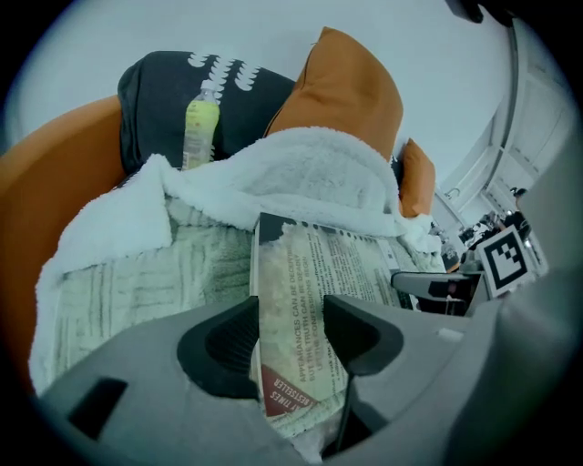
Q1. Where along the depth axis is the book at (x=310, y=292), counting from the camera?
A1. It's roughly 117 mm from the lens.

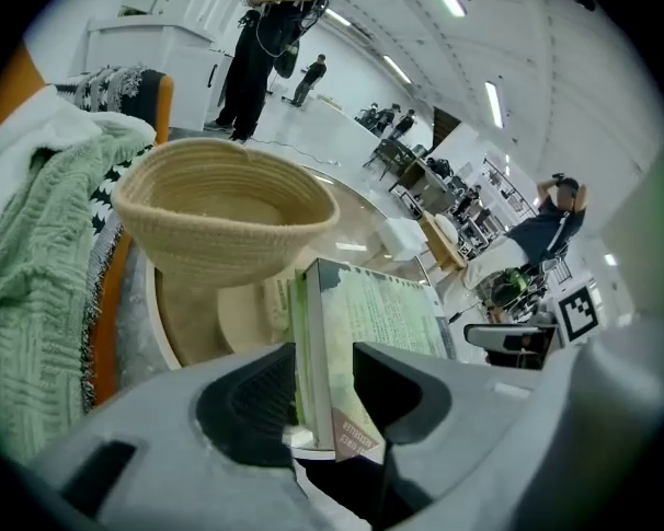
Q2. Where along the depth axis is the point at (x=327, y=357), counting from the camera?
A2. It's roughly 115 mm from the lens.

